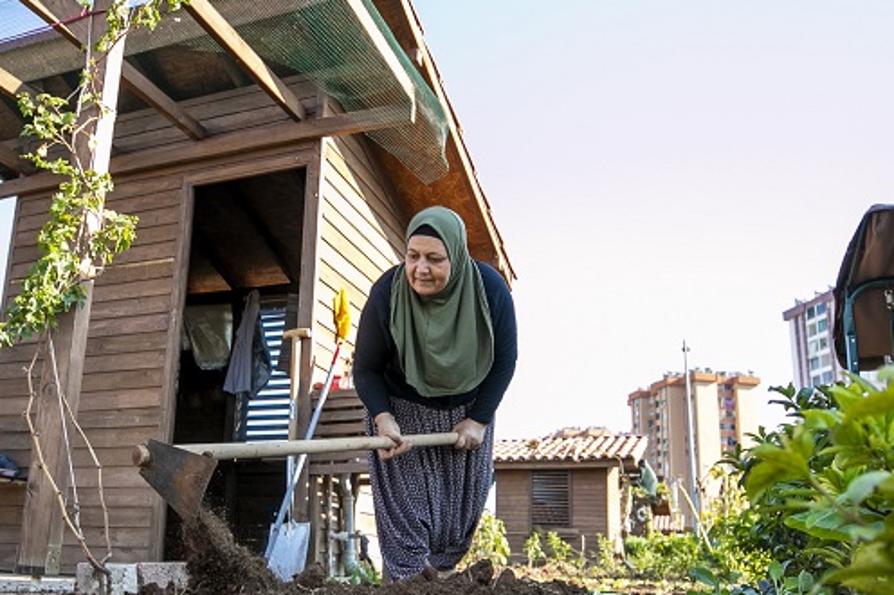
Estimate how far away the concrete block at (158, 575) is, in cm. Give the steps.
Edge pixels: (137, 576), (187, 575)
Physical size ≈ 21.1 cm
Apparent size = √((187 − 137)² + (576 − 575)²) = 50 px
Focal length ≈ 800 px
Distance from the camera = focal length × physical size / apparent size = 800 × 21.1 / 50 = 337.6 cm
